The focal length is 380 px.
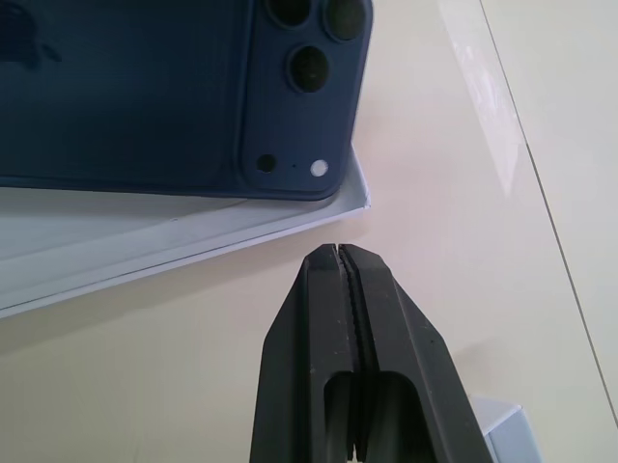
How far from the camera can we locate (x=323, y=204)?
151 mm

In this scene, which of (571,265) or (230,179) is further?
(571,265)

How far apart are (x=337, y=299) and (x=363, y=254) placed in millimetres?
18

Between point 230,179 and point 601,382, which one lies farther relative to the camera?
point 601,382

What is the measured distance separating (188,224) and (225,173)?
2.2 centimetres

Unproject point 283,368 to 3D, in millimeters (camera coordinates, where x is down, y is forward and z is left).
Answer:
(22, 62, 3)

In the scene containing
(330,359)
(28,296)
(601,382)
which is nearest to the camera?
(330,359)

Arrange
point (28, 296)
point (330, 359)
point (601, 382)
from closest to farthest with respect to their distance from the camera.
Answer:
point (330, 359)
point (28, 296)
point (601, 382)

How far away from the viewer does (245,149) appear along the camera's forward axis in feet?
0.407

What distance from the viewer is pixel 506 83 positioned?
0.800 feet

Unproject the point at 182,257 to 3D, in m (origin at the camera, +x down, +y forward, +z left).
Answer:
(0.009, 0.129, 0.041)

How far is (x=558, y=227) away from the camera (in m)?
0.237

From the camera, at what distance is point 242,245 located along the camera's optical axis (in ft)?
0.449

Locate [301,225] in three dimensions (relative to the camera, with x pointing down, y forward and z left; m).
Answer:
(-0.002, 0.148, 0.001)

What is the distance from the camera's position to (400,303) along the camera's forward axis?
70 mm

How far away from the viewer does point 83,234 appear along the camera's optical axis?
120 millimetres

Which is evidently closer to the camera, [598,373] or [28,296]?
[28,296]

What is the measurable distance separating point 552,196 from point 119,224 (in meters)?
0.250

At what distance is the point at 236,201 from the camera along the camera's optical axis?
13.9 centimetres

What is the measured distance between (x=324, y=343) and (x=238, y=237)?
0.082 metres

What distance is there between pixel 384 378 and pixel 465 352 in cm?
14.2

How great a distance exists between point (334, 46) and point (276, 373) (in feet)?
0.333

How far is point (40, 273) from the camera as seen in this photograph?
0.115 metres
